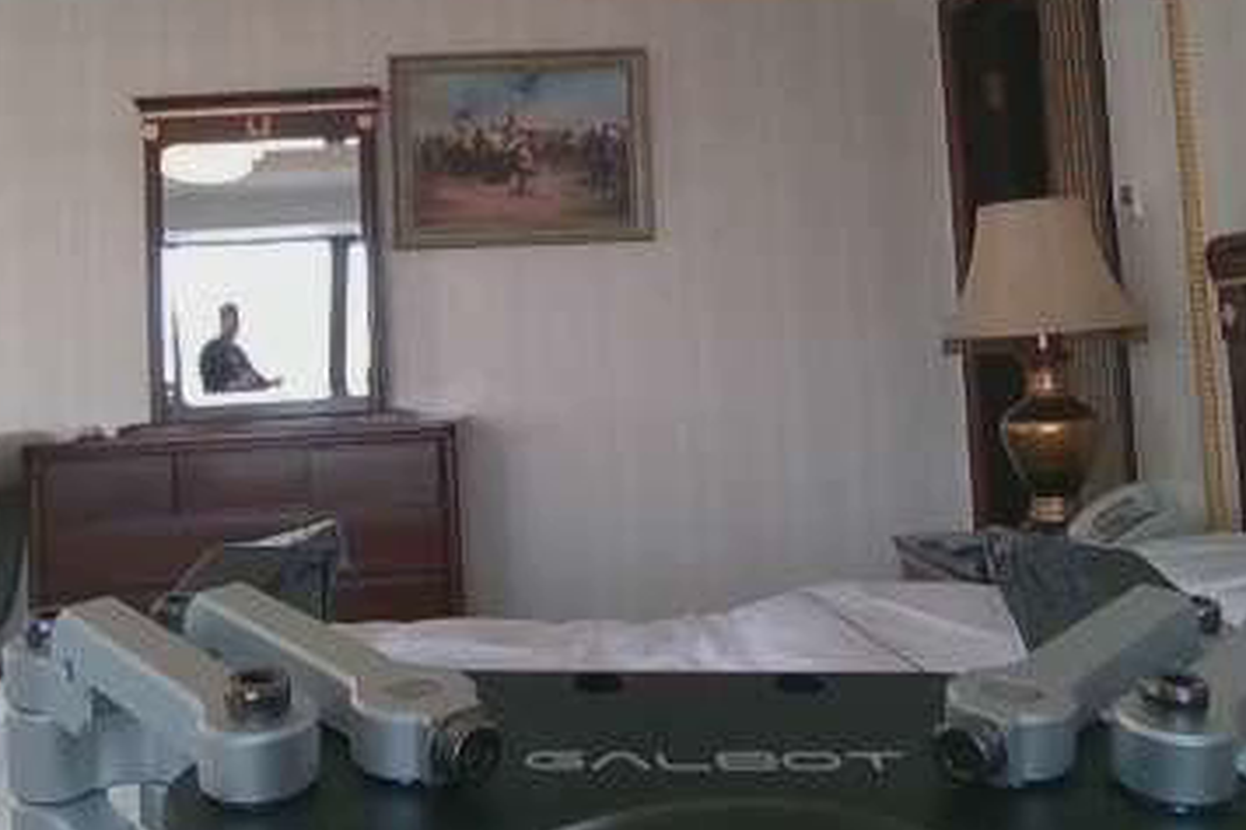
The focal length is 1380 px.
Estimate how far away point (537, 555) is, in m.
4.136
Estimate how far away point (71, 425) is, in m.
4.096
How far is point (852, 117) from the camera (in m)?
4.311
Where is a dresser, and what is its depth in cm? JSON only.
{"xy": [131, 506], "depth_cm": 363.2}
